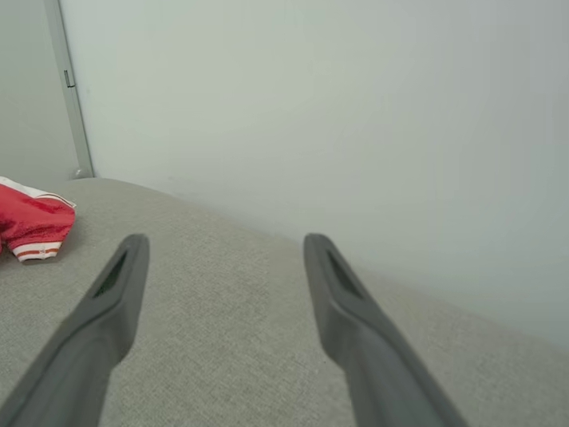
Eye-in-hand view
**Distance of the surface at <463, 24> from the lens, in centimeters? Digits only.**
43.1

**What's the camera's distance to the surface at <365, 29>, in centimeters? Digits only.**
47.9

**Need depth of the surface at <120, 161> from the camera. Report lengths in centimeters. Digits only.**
83.9

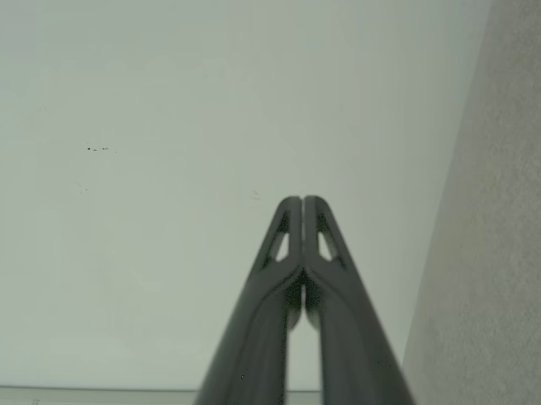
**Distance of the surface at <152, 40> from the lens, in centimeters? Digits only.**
55.5

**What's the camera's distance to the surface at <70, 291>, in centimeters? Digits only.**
87.8

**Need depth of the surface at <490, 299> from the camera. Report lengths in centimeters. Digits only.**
29.0

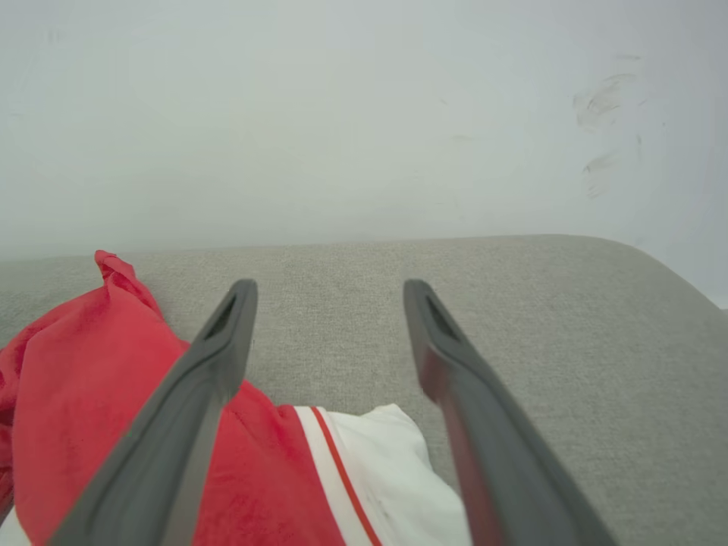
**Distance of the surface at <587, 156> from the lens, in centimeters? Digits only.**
57.2

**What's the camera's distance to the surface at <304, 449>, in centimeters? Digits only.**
19.1

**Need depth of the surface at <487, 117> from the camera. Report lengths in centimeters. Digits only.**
53.2

